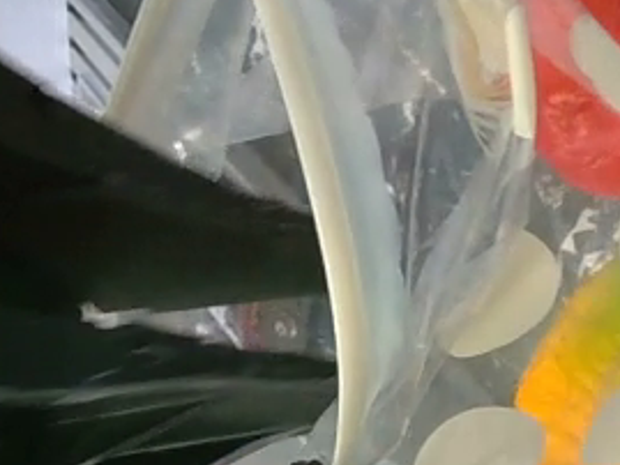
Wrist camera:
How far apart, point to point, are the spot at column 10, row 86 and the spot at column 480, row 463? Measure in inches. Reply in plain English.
The distance of the spot at column 10, row 86 from the spot at column 480, row 463 is about 4.4 in.

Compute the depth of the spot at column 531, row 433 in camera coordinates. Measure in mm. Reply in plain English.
The spot at column 531, row 433 sits 175 mm from the camera.

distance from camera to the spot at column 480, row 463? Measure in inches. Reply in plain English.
The z-distance from the camera to the spot at column 480, row 463 is 6.6 in.

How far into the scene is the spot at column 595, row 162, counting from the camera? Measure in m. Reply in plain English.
Along the camera's viewing axis, the spot at column 595, row 162 is 0.180 m out.

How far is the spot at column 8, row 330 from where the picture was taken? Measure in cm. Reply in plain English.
The distance between the lens and the spot at column 8, row 330 is 14.9 cm.

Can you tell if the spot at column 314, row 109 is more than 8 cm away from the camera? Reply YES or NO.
YES

